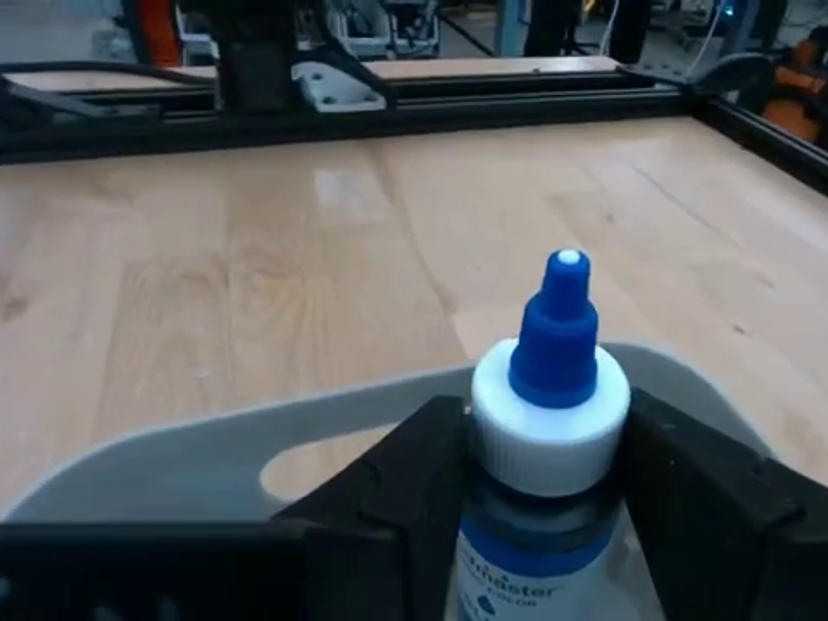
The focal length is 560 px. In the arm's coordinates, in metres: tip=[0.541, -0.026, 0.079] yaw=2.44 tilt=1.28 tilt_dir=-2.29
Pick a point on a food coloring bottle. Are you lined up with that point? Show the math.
Food coloring bottle: at (549, 373)
Where the gripper would land if lowered straight down: (541, 408)
Offset right in the picture ≈ -0.001 m
Offset up in the picture ≈ -0.010 m (measured parallel to the ground, though from here the point appears above the landing spot)
Picture right, in the arm's axes = (cos(yaw), sin(yaw)) = (cos(2.44), sin(2.44)) = (-0.764, 0.645)
Picture up, in the arm's axes = (-sin(yaw), cos(yaw)) = (-0.645, -0.764)
Move = offset right × picture right + offset up × picture up = -0.001 × (-0.764, 0.645) + (-0.010) × (-0.645, -0.764) = (0.007, 0.007) m
Target = tip + move = (0.541, -0.026) + (0.007, 0.007) = (0.548, -0.019) m
Length of the move = √(0.007² + 0.007²) = 0.010 m
Lined up (within 0.02 m)? 0.010 < 0.02, so yes
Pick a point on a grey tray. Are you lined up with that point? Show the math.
Grey tray: at (192, 439)
Where the gripper would land if lowered straight down: (541, 408)
Offset right in the picture ≈ -0.068 m
Offset up in the picture ≈ -0.004 m
Picture right, in the arm's axes = (cos(yaw), sin(yaw)) = (cos(2.44), sin(2.44)) = (-0.764, 0.645)
Picture up, in the arm's axes = (-sin(yaw), cos(yaw)) = (-0.645, -0.764)
Move = offset right × picture right + offset up × picture up = -0.068 × (-0.764, 0.645) + (-0.004) × (-0.645, -0.764) = (0.055, -0.041) m
Target = tip + move = (0.541, -0.026) + (0.055, -0.041) = (0.596, -0.067) m
Length of the move = √(0.055² + (-0.041)²) = 0.069 m
Lined up (within 0.02 m)? 0.069 ≥ 0.02, so no
